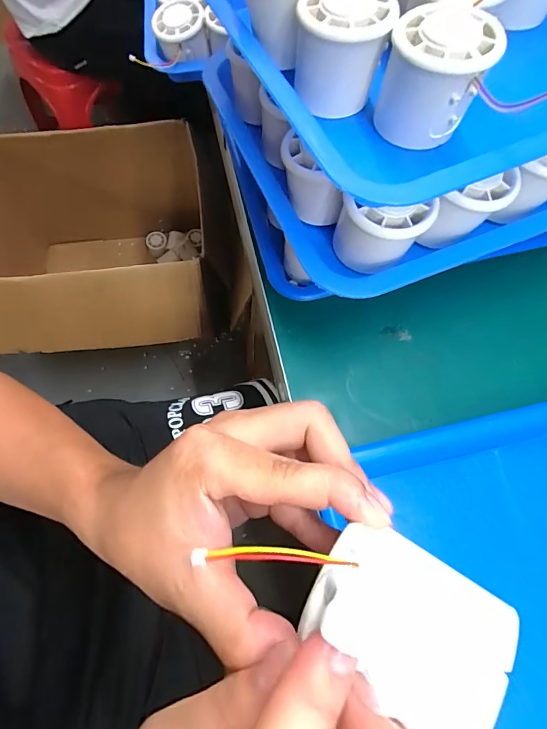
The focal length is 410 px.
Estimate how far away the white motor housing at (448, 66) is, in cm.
24.6
